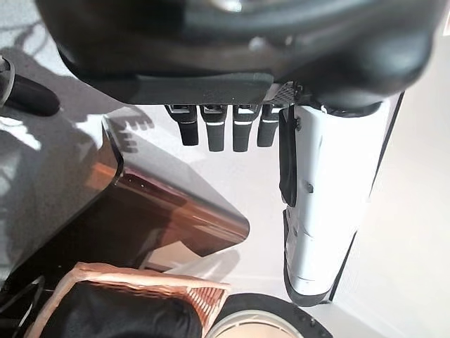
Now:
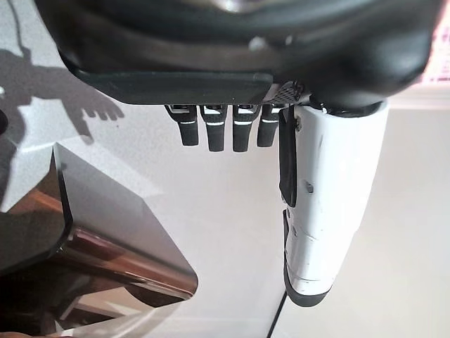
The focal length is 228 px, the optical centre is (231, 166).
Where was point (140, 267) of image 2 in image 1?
[198, 208]
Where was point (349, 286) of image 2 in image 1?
[410, 237]
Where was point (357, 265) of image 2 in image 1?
[417, 213]
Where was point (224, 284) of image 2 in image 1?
[276, 244]
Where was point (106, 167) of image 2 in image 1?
[150, 136]
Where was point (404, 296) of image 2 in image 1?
out of view
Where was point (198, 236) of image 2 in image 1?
[244, 198]
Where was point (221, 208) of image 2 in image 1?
[263, 170]
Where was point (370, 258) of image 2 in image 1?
[432, 204]
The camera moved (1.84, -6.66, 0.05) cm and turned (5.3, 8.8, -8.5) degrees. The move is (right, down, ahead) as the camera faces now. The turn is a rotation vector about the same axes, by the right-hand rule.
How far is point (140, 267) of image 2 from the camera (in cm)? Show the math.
In image 1: (198, 208)
Lens distortion: small
Without the rotation = (198, 208) rotated by (-5.3, -8.8, 8.5) degrees = (152, 224)
Disparity in y = 224 − 267 = -43 px
Pixels from centre = 224 − 166 = 58 px
Depth = (focal length × move down − pixels from centre × move ahead) / disparity = (228 × (-6.66) − 58 × 0.05) / (-43) = (-1518.48 − 2.9) / (-43) = -1521.38 / (-43) = 35.4 cm
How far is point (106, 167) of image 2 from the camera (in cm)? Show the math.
In image 1: (150, 136)
Lens distortion: small
Without the rotation = (150, 136) rotated by (-5.3, -8.8, 8.5) degrees = (113, 141)
Disparity in y = 141 − 167 = -26 px
Pixels from centre = 141 − 166 = -25 px
Depth = (focal length × move down − pixels from centre × move ahead) / disparity = (228 × (-6.66) − (-25) × 0.05) / (-26) = (-1518.48 − (-1.25)) / (-26) = -1517.23 / (-26) = 58.4 cm
